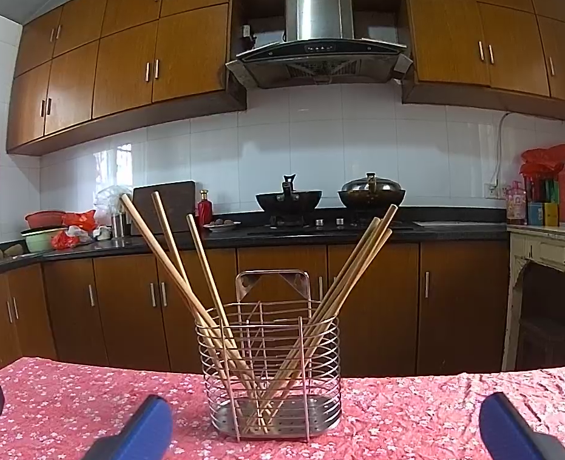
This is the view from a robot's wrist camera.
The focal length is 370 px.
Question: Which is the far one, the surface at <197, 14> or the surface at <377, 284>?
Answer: It would be the surface at <197, 14>.

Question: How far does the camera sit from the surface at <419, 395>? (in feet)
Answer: The camera is 1.4 ft from the surface at <419, 395>.

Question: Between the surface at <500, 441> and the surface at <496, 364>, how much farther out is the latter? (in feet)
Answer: Something like 4.3 ft.

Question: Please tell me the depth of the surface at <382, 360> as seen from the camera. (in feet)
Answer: 4.8 ft from the camera.

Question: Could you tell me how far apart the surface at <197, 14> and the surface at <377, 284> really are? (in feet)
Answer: My estimate is 5.4 ft.

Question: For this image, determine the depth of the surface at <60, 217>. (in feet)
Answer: Somewhere near 6.8 ft.

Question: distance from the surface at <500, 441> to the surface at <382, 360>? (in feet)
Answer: Looks like 5.0 ft.

